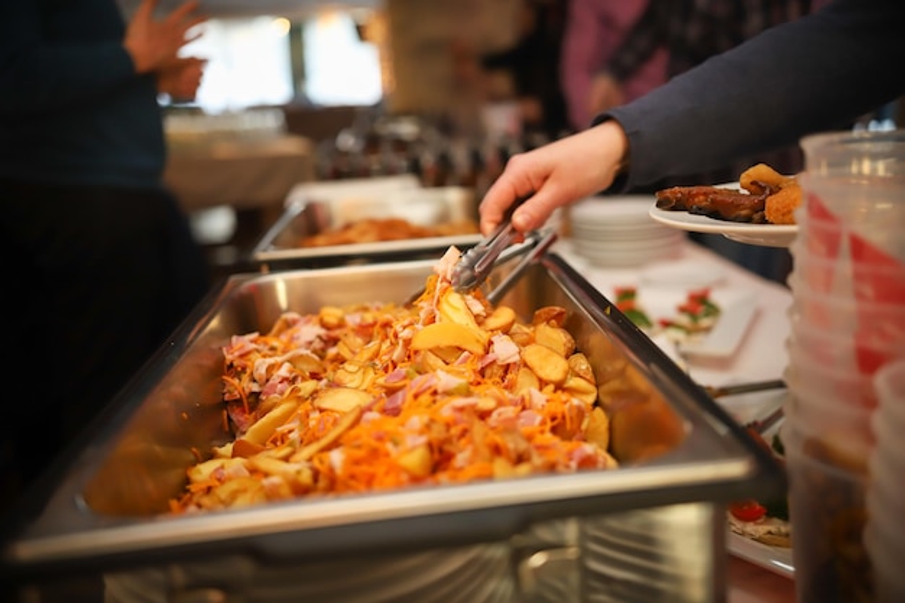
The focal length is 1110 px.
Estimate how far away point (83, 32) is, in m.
1.31
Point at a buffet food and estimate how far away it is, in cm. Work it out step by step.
Position in the image: (401, 399)
Edges: (188, 469), (592, 373)
Apparent span = sqrt((592 - 188)^2 + (469 - 373)^2) = 415 px
Real span: about 28.1 cm
Depth = focal length * real span / apparent span = 1110 * 28.1 / 415 = 75.2 cm
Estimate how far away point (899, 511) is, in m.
0.57
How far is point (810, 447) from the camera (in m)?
0.64
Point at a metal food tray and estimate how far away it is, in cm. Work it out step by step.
Position in the image: (359, 207)
Edges: (258, 242), (474, 210)
Apparent span = sqrt((474 - 258)^2 + (242 - 210)^2) = 218 px
Real span: about 32.8 cm
Depth = focal length * real span / apparent span = 1110 * 32.8 / 218 = 167.0 cm
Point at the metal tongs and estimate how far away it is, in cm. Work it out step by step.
Position in the image: (499, 256)
Edges: (453, 285), (554, 230)
Apparent span = sqrt((554 - 453)^2 + (285 - 230)^2) = 115 px
Real span: about 9.5 cm
Depth = focal length * real span / apparent span = 1110 * 9.5 / 115 = 91.7 cm
